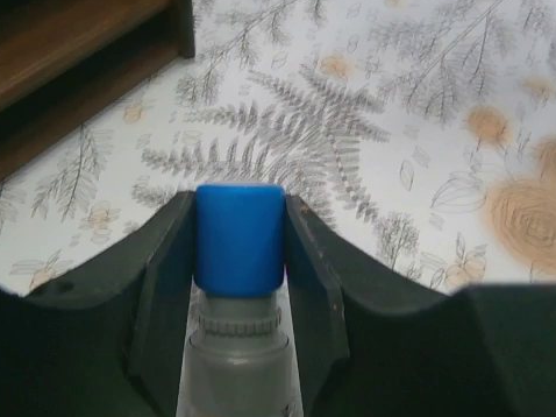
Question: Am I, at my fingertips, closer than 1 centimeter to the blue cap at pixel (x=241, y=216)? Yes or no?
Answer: no

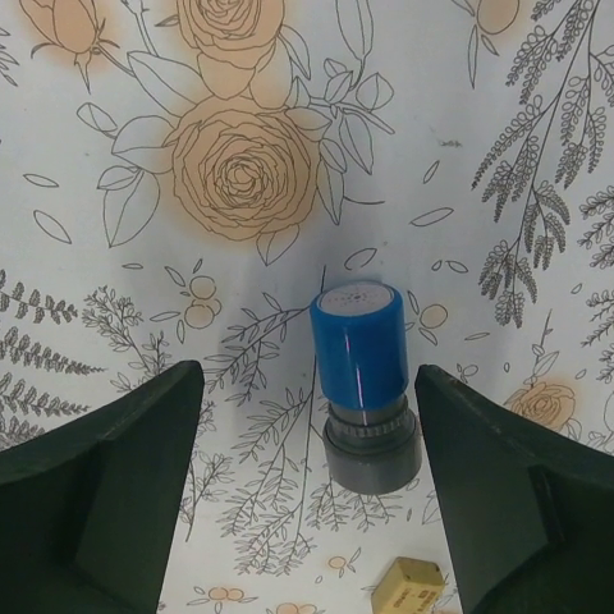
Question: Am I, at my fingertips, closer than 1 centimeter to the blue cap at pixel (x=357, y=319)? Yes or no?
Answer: no

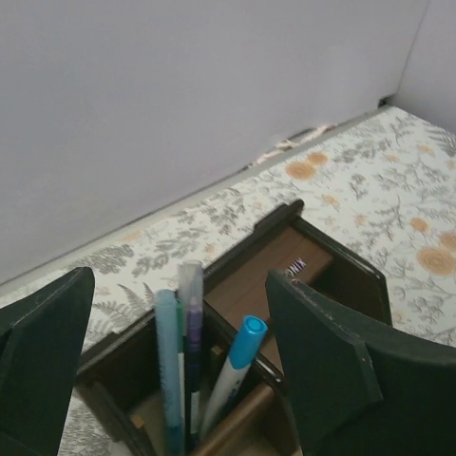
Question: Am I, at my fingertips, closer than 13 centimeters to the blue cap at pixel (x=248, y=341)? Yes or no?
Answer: yes

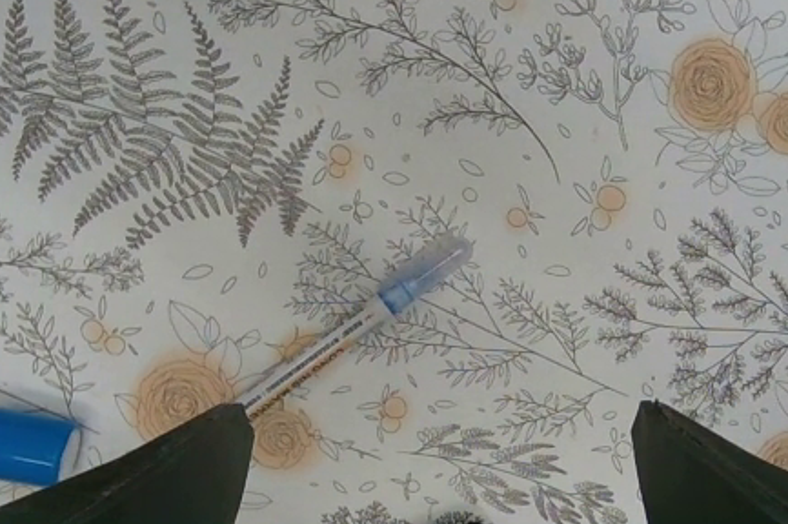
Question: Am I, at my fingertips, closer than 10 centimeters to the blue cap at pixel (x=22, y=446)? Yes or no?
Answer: no

